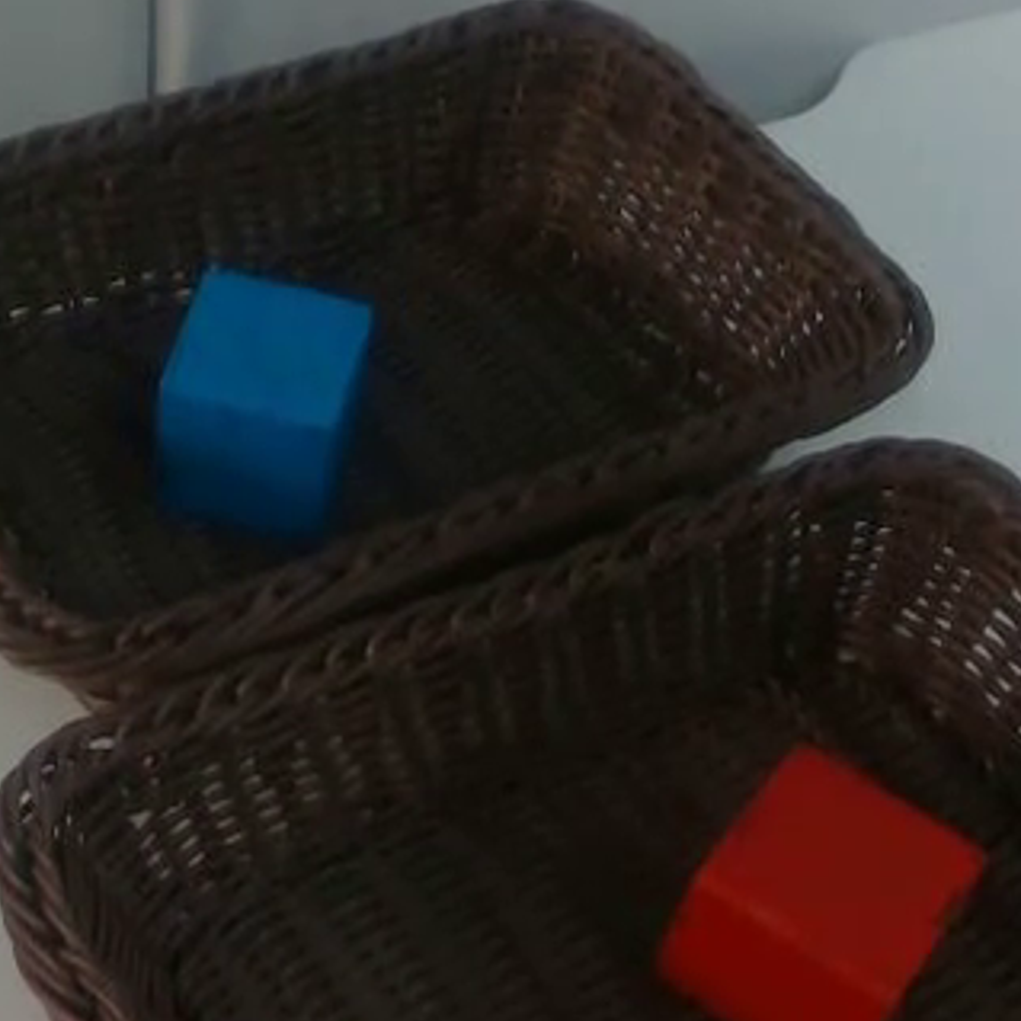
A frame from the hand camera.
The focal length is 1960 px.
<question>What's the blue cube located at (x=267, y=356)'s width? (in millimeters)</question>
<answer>52 millimetres</answer>
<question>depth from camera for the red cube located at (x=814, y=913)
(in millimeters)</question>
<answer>442 millimetres</answer>
